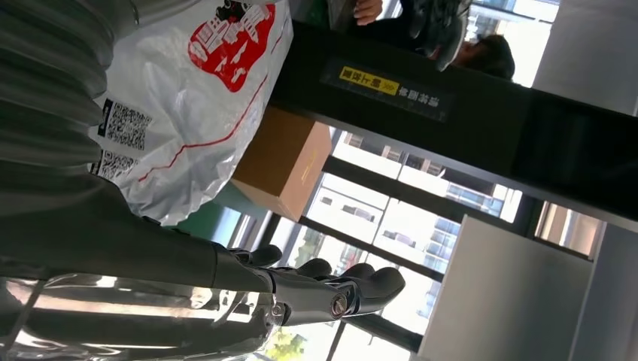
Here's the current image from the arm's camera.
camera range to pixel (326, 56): 49.0 centimetres.
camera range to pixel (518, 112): 43.5 centimetres.
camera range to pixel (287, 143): 53.5 centimetres.
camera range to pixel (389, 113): 46.1 centimetres.
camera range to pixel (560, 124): 42.3 centimetres.
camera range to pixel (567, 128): 42.0 centimetres.
